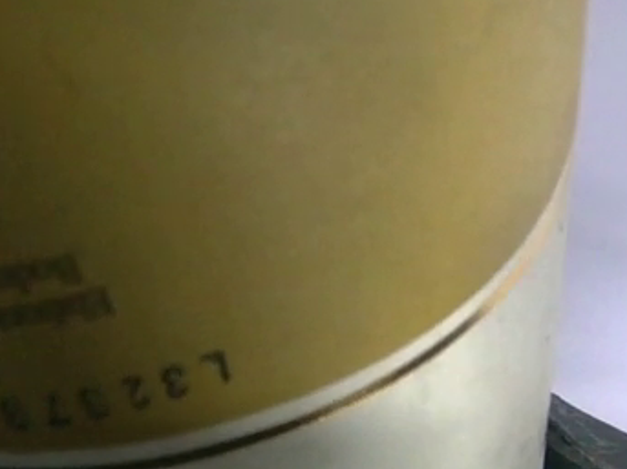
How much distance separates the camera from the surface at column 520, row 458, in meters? 0.083 m
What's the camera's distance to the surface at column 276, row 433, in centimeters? 6.2 cm
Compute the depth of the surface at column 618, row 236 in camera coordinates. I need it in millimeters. 714 mm
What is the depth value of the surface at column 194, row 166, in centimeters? 5.2 cm
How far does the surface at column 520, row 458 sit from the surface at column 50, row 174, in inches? 2.3 in
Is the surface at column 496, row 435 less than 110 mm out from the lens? Yes
